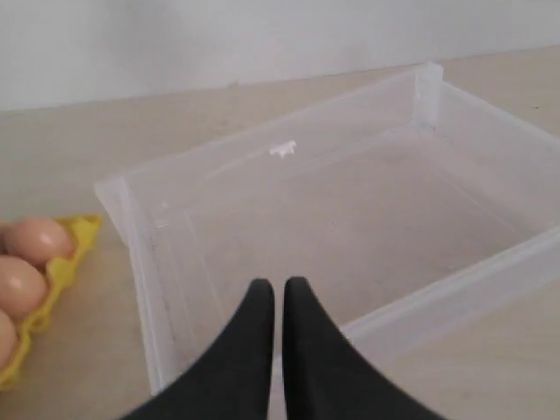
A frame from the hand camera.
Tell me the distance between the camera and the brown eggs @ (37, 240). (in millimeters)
343

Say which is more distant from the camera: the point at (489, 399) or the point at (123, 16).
point at (123, 16)

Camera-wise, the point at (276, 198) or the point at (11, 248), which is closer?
point at (11, 248)

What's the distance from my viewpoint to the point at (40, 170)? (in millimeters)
581

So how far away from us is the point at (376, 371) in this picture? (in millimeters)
77

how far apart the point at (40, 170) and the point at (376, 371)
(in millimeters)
607

